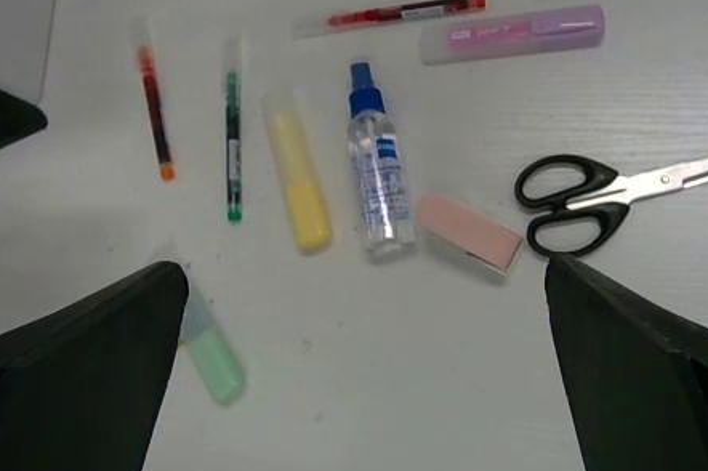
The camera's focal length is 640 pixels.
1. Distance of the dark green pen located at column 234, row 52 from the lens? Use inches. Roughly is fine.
Roughly 19 inches from the viewpoint.
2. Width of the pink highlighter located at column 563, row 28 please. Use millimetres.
Around 27 millimetres across.
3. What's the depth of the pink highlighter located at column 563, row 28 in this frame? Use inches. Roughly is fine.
Estimated at 16 inches.
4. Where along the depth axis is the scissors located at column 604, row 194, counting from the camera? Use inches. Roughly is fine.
The scissors located at column 604, row 194 sits about 15 inches away.
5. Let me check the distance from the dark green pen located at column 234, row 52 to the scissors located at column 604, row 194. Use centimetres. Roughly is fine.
Around 29 centimetres, point to point.
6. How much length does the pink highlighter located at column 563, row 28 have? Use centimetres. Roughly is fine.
That's around 12 centimetres.
